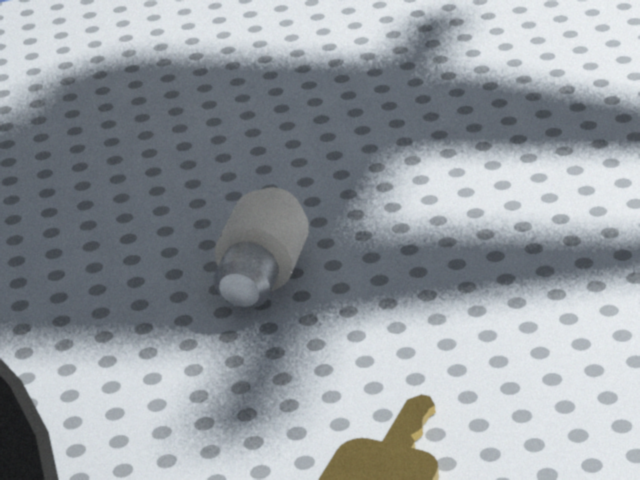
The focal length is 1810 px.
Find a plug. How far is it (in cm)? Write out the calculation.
Location: (259, 246)
Edges: (223, 229), (294, 265)
Size in the image = √((294 − 223)² + (265 − 229)²) = 80 px
Real size ≈ 2.2 cm
Depth = focal length × real size / size in the image = 1810 × 2.2 / 80 = 49.8 cm
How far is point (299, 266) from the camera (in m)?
0.52
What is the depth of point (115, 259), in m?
0.54
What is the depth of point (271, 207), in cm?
51.1
